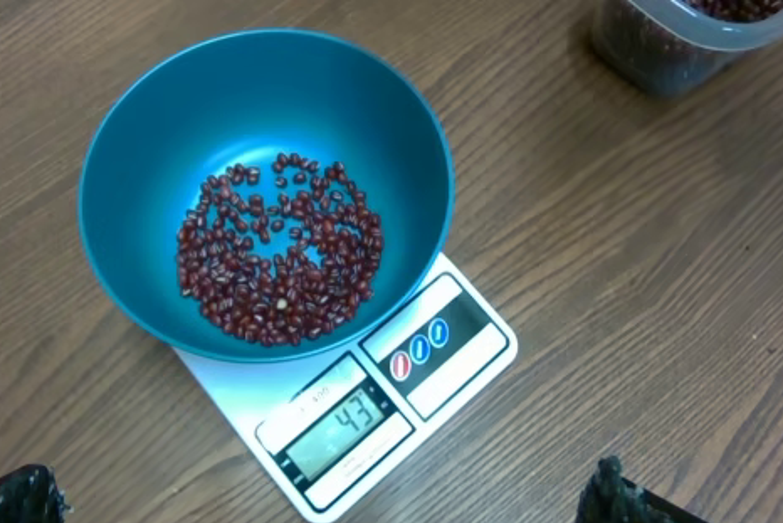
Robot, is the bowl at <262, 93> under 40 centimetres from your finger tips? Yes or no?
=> yes
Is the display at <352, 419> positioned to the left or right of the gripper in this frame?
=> Right, no doubt.
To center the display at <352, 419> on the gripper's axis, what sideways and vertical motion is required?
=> It's 1.4 centimetres right and 11.2 centimetres down.
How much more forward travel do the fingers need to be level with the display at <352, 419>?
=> 16.5 centimetres ahead.
